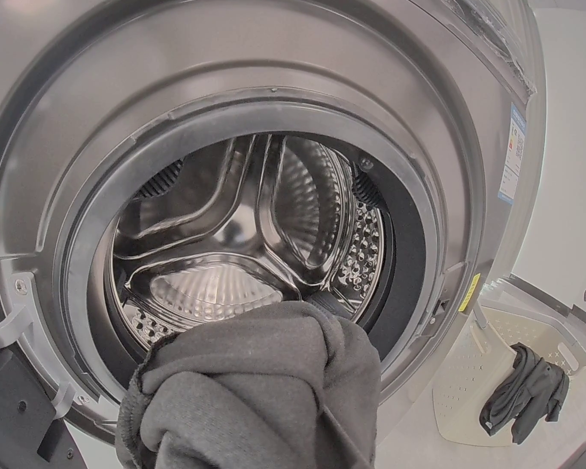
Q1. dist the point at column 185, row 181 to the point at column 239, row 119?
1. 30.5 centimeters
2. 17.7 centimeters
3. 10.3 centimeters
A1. 1

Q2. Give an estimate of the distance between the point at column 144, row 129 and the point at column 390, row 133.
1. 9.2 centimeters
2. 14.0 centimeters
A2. 2

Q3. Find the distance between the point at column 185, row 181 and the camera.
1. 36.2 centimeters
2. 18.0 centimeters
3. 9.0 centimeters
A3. 1

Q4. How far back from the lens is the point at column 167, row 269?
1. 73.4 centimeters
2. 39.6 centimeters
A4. 2

